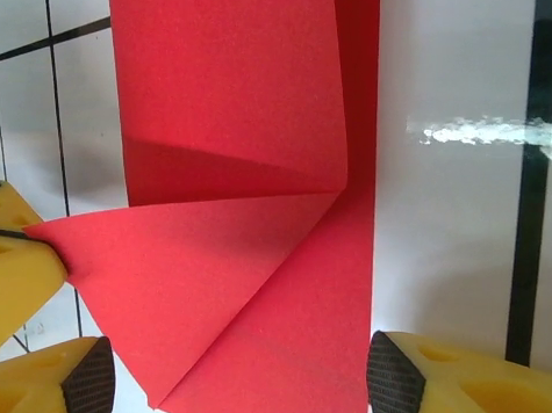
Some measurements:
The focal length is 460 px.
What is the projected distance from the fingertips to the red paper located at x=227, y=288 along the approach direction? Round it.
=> 3 centimeters.
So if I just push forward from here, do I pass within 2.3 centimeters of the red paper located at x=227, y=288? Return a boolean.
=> True
